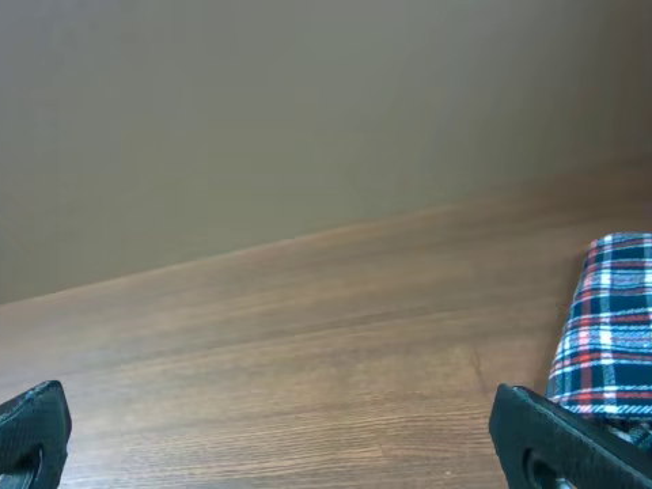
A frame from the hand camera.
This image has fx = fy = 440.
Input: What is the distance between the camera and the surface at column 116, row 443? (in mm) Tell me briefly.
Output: 361 millimetres, roughly.
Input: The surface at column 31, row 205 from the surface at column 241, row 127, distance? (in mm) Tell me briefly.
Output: Somewhere around 344 millimetres.
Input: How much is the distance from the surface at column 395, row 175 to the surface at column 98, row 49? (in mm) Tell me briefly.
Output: Close to 409 millimetres.
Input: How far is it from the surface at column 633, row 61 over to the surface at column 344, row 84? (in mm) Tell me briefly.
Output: That's roughly 333 millimetres.
